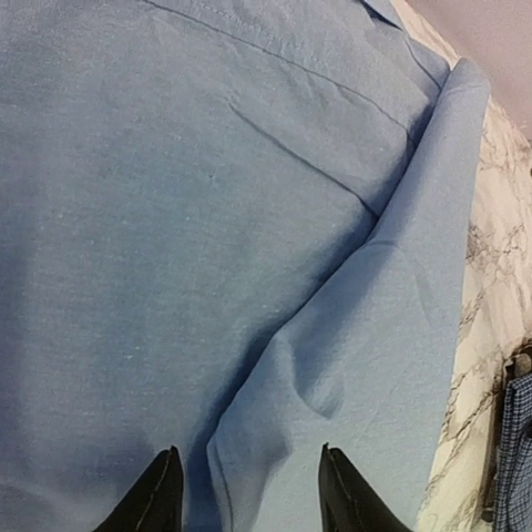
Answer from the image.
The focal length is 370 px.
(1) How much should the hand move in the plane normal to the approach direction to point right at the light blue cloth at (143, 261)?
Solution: 34 millimetres to the left / 42 millimetres up
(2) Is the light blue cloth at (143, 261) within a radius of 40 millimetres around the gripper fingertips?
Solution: nope
